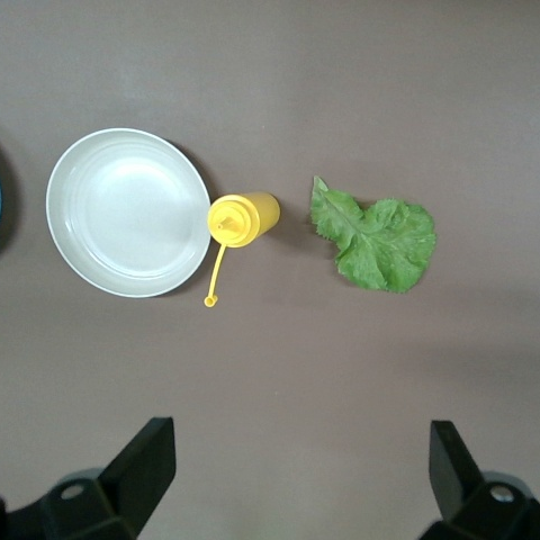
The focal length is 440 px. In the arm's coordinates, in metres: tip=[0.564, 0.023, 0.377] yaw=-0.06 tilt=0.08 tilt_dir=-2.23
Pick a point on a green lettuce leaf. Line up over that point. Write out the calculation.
Green lettuce leaf: at (385, 241)
Spot straight below the gripper: (335, 267)
Error right in the picture ≈ 0.059 m
Error up in the picture ≈ 0.031 m
Picture right, in the arm's axes = (cos(yaw), sin(yaw)) = (cos(-0.06), sin(-0.06)) = (0.998, -0.060)
Picture up, in the arm's axes = (-sin(yaw), cos(yaw)) = (0.060, 0.998)
Move = error right * picture right + error up * picture up = 0.059 * (0.998, -0.060) + 0.031 * (0.060, 0.998) = (0.061, 0.027) m
Target = tip + move = (0.564, 0.023) + (0.061, 0.027) = (0.625, 0.050) m
Length of the move = sqrt(0.061^2 + 0.027^2) = 0.067 m
Lined up before moving (within 0.02 m)? 0.067 >= 0.02, so no
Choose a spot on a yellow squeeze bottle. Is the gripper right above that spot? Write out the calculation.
Yellow squeeze bottle: at (237, 218)
Spot straight below the gripper: (335, 267)
Error right in the picture ≈ -0.080 m
Error up in the picture ≈ 0.067 m
Picture right, in the arm's axes = (cos(yaw), sin(yaw)) = (cos(-0.06), sin(-0.06)) = (0.998, -0.060)
Picture up, in the arm's axes = (-sin(yaw), cos(yaw)) = (0.060, 0.998)
Move = error right * picture right + error up * picture up = -0.080 * (0.998, -0.060) + 0.067 * (0.060, 0.998) = (-0.076, 0.072) m
Target = tip + move = (0.564, 0.023) + (-0.076, 0.072) = (0.488, 0.095) m
Length of the move = sqrt((-0.076)^2 + 0.072^2) = 0.105 m
Lined up (within 0.02 m)? 0.105 >= 0.02, so no
